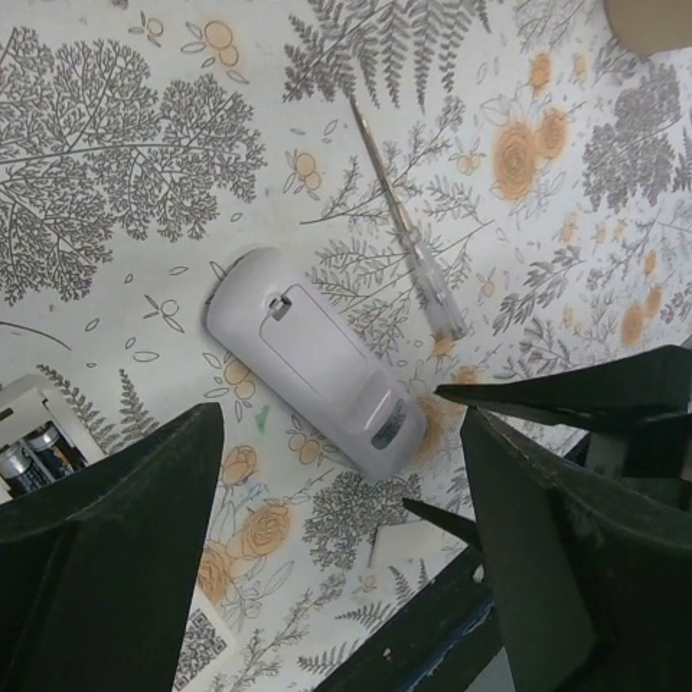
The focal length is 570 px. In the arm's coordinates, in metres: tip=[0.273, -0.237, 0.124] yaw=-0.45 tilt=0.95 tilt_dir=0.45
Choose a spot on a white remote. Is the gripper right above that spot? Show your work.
White remote: at (6, 440)
Spot straight below the gripper: (176, 359)
Offset right in the image: about -0.065 m
Offset up in the image: about -0.016 m
Image right, in the arm's axes = (cos(yaw), sin(yaw)) = (cos(-0.45), sin(-0.45)) = (0.900, -0.435)
Image up, in the arm's axes = (-sin(yaw), cos(yaw)) = (0.435, 0.900)
Move = offset right * image right + offset up * image up = -0.065 * (0.900, -0.435) + (-0.016) * (0.435, 0.900) = (-0.065, 0.014) m
Goal = tip + move = (0.273, -0.237) + (-0.065, 0.014) = (0.208, -0.223) m
Distance to move = sqrt((-0.065)^2 + 0.014^2) = 0.066 m
Lined up (within 0.02 m)? 0.066 >= 0.02, so no
